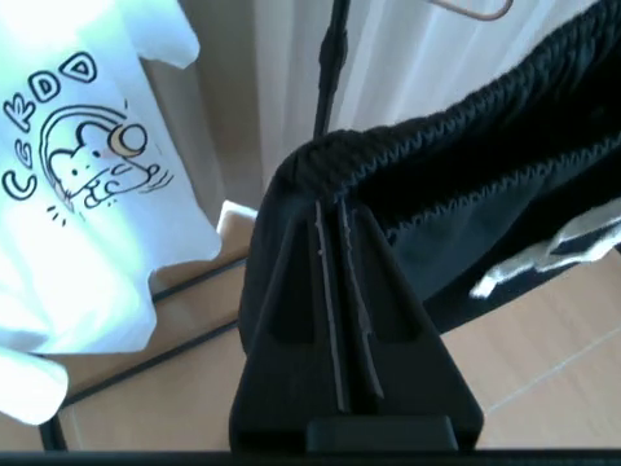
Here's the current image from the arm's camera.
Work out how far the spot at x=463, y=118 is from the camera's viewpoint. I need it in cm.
13.5 centimeters.
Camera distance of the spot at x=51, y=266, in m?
0.502 meters.
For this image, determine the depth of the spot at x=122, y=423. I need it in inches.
42.1 inches.
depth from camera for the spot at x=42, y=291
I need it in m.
0.501 meters.
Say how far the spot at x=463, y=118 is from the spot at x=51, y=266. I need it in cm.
52.1 centimeters.
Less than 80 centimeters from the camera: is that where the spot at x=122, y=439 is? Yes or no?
No.
